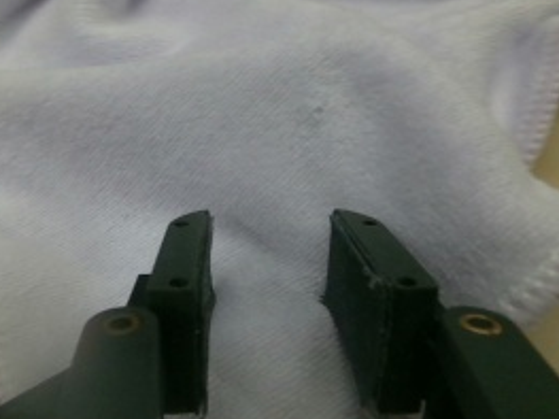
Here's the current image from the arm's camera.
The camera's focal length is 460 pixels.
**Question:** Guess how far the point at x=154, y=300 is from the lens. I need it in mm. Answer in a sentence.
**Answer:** Measured from the camera, the point at x=154, y=300 is 75 mm away.

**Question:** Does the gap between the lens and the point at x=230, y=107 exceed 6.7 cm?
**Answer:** yes

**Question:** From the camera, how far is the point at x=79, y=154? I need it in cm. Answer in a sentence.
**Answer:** The point at x=79, y=154 appears at a camera distance of 14.8 cm.

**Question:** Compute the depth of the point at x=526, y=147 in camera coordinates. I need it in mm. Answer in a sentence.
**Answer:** Measured from the camera, the point at x=526, y=147 is 128 mm away.

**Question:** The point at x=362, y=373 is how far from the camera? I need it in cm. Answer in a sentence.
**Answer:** The point at x=362, y=373 appears at a camera distance of 8.6 cm.

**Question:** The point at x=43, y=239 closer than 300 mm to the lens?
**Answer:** yes

